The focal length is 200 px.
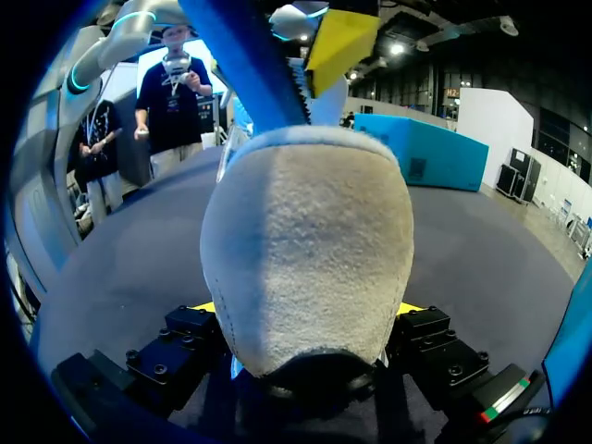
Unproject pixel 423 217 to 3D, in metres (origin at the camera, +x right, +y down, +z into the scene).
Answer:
(0.172, -0.014, 0.257)

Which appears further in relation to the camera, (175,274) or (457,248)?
(457,248)

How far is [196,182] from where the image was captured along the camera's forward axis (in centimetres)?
37.3

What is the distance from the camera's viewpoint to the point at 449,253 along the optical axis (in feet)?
0.61

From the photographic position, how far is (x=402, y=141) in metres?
0.34

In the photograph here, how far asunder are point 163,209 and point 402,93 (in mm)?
7475

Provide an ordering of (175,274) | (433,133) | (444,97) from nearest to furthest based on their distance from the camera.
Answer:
(175,274)
(433,133)
(444,97)

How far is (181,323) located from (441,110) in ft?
23.43

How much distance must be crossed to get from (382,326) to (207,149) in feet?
3.14

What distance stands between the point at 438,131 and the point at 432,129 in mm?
20

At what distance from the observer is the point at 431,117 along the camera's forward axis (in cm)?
438.4

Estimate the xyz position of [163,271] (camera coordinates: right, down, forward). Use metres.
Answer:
(-0.149, 0.045, 0.155)

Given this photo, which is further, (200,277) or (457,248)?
(457,248)

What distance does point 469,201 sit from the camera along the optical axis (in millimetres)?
331

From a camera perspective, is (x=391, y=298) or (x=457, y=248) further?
(x=457, y=248)

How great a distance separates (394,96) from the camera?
17.067 ft

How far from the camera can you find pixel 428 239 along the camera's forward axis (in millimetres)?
211

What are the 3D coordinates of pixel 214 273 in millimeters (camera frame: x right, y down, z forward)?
(-30, 14, 55)

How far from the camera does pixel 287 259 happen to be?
5.0cm

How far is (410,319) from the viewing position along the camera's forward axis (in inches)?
2.69

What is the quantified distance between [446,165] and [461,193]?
0.08 m

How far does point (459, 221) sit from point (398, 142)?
0.681 feet

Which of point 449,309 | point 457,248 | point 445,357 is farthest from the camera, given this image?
point 457,248
